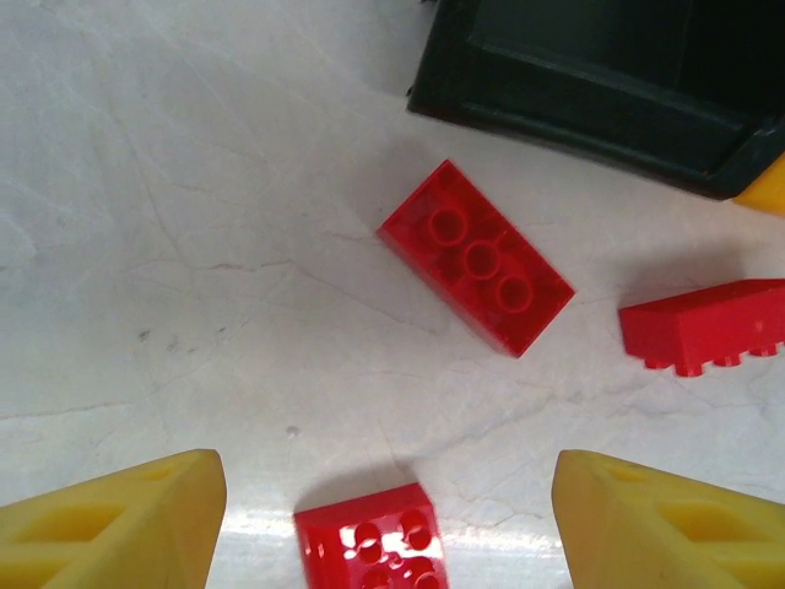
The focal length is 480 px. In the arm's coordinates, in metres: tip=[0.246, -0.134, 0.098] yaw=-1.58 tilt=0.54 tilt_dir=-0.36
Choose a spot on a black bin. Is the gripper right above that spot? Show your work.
Black bin: at (589, 74)
Where the gripper would land: (341, 404)
Offset right in the picture ≈ 0.068 m
Offset up in the picture ≈ 0.104 m
Picture right, in the arm's axes = (cos(yaw), sin(yaw)) = (cos(-1.58), sin(-1.58)) = (-0.009, -1.000)
Picture up, in the arm's axes = (-sin(yaw), cos(yaw)) = (1.000, -0.009)
Move = offset right × picture right + offset up × picture up = 0.068 × (-0.009, -1.000) + 0.104 × (1.000, -0.009) = (0.103, -0.069) m
Goal = tip + move = (0.246, -0.134) + (0.103, -0.069) = (0.349, -0.203) m
Distance to move = √(0.103² + (-0.069)²) = 0.124 m
Lined up (within 0.02 m)? 0.124 ≥ 0.02, so no
